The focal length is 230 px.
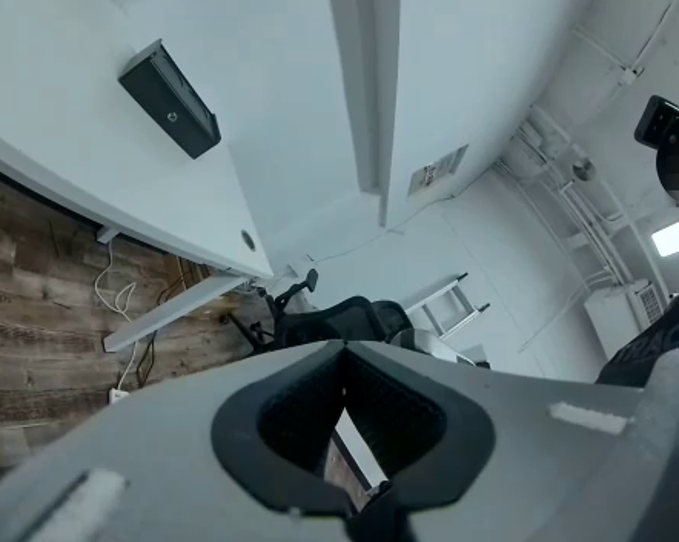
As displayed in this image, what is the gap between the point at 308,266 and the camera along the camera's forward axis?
215.6 centimetres

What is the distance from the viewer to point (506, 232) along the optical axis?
83.86 inches

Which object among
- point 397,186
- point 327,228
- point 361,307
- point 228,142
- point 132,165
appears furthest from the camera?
point 327,228

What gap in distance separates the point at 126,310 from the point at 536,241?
333.0 centimetres

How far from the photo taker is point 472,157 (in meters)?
1.711

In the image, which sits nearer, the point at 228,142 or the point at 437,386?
the point at 437,386

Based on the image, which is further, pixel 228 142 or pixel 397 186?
pixel 397 186

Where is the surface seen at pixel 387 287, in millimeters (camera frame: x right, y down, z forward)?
(446, 161, 2140)

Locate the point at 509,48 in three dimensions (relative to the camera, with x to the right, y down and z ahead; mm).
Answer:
(890, -1091, 688)

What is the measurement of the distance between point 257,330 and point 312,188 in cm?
111.6

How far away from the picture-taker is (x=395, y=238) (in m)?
2.222

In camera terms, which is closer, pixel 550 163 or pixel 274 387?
pixel 274 387

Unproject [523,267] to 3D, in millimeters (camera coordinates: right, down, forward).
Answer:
(1874, 30, 2038)

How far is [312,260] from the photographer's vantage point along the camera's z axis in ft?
7.122

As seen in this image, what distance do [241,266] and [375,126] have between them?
3.401 ft

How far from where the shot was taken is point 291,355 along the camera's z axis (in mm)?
101

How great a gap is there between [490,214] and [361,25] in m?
2.287

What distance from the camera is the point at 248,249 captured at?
0.559 m

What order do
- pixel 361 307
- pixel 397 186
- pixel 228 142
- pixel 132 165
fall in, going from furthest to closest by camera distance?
pixel 397 186 > pixel 361 307 > pixel 228 142 > pixel 132 165

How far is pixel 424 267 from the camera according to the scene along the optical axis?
7.057 ft

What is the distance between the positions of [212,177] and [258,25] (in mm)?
478

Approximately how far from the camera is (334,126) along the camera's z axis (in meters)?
0.957

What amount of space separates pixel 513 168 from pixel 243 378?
119.35 inches
